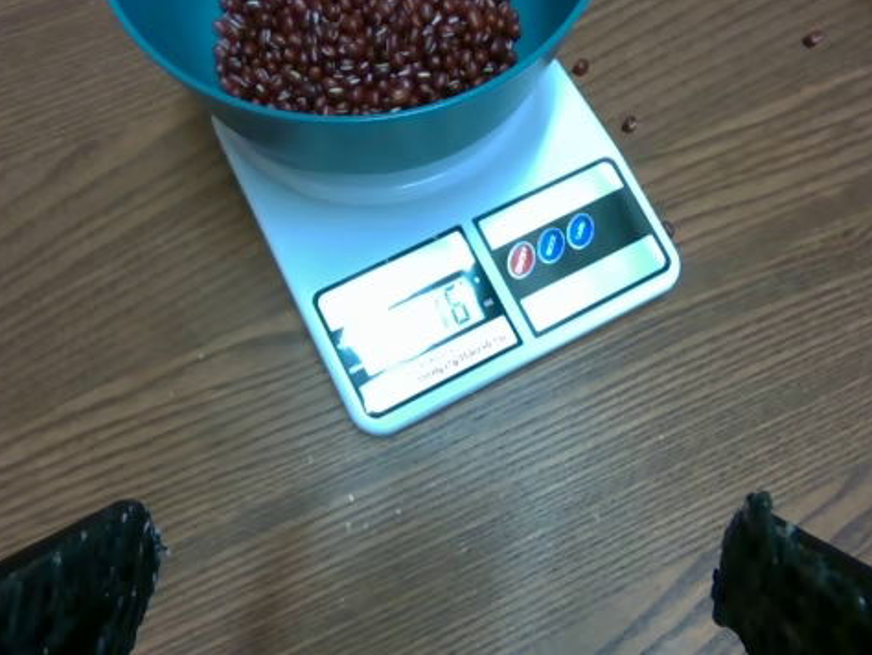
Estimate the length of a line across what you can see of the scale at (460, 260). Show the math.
Physical size ≈ 15.1 cm
Edges: (287, 284), (601, 127)
Size in the image = √((601 − 287)² + (284 − 127)²) = 351 px
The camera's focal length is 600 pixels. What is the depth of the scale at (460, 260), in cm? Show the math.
Distance = focal length × physical size / size in the image = 600 × 15.1 / 351 = 25.8 cm
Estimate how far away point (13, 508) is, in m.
0.235
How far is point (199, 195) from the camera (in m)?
0.275
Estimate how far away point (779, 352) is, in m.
0.257
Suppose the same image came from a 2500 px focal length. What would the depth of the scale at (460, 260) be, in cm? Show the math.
Distance = focal length × physical size / size in the image = 2500 × 15.1 / 351 = 107.5 cm
